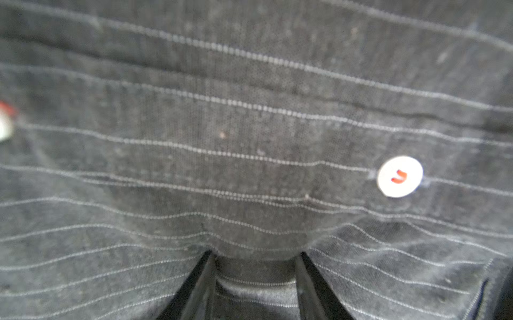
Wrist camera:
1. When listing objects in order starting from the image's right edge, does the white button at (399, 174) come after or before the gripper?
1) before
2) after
1) before
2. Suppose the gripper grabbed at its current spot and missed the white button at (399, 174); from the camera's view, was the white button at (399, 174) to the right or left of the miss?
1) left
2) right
2) right
